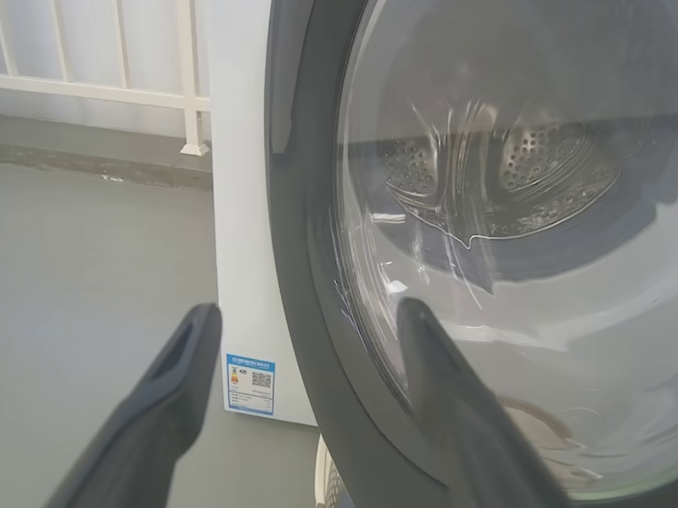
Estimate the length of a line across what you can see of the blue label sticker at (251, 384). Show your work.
Actual size ≈ 6.7 cm
Edge pixels: (227, 383), (274, 386)
Size in pixels = √((274 - 227)² + (386 - 383)²) = 47 px
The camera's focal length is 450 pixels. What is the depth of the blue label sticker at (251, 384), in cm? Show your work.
Distance from the camera = focal length × actual size / size in pixels = 450 × 6.7 / 47 = 64.1 cm
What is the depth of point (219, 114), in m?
0.430
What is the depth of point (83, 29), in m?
1.021
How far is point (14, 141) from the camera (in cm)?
112.6
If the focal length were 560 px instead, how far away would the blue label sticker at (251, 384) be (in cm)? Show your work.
Distance from the camera = focal length × actual size / size in pixels = 560 × 6.7 / 47 = 79.8 cm
